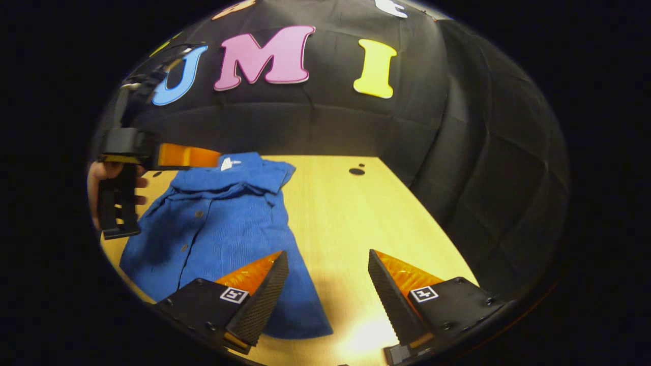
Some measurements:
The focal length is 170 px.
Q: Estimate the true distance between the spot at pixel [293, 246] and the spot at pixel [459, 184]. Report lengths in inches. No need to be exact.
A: 31 inches
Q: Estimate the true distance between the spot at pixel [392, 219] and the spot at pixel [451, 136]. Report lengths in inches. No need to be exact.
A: 25 inches
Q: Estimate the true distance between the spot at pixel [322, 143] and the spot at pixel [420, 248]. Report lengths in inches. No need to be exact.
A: 21 inches
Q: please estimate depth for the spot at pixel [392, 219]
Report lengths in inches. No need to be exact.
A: 13 inches
